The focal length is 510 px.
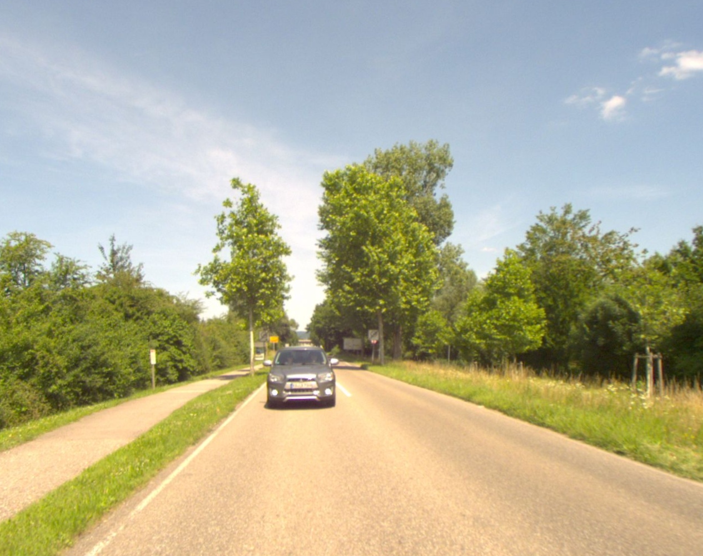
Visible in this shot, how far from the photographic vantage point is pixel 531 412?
1122 cm

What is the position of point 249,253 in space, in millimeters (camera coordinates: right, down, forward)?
(-5635, -1266, 27386)

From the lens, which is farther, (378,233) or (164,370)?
(378,233)

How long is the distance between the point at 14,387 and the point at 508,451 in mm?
12554

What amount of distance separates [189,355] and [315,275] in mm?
14992

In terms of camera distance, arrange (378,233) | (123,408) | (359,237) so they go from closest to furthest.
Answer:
(123,408)
(378,233)
(359,237)

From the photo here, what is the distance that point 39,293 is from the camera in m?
16.0

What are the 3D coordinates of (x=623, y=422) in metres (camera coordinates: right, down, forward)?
(5.40, 2.92, 10.35)

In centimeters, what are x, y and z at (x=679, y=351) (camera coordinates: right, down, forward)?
(1541, 358, 2523)

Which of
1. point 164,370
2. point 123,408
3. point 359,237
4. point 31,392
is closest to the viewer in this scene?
point 31,392

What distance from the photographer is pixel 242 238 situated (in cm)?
2751

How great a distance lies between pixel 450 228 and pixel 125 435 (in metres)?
57.5

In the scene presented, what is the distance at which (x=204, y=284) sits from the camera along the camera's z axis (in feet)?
90.8

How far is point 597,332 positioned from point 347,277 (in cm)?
1685

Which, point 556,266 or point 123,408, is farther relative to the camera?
point 556,266

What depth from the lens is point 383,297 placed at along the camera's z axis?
36.1 metres

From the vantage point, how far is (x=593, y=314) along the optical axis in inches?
1361

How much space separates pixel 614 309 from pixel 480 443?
27.9m

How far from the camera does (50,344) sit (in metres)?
14.0

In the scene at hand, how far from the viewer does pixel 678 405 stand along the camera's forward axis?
966 centimetres

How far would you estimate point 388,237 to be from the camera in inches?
1536

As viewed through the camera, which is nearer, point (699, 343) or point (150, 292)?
point (699, 343)

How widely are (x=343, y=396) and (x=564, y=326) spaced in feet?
109
